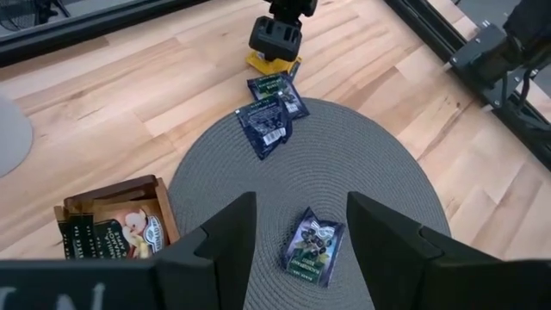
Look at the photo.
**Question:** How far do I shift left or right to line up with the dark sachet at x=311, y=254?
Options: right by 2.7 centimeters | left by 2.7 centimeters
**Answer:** right by 2.7 centimeters

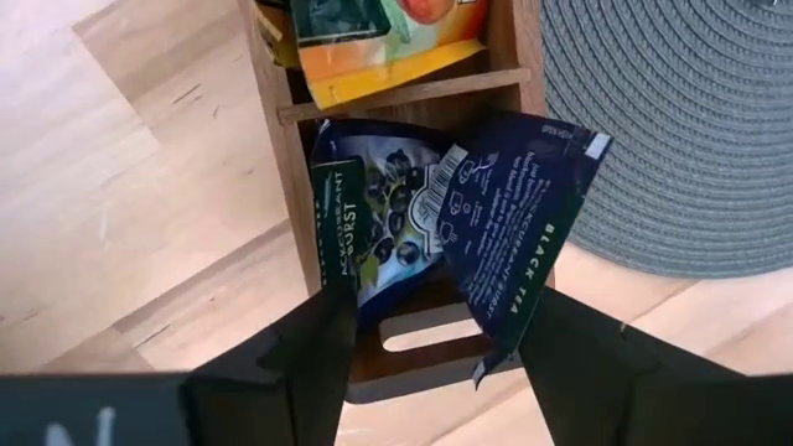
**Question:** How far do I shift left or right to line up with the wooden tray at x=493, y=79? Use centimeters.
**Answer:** Right by 1.5 centimeters

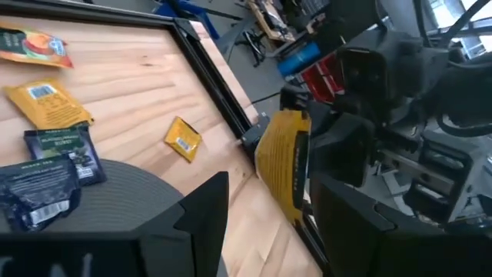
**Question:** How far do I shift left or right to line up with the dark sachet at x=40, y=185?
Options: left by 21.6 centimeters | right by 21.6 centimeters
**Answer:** left by 21.6 centimeters

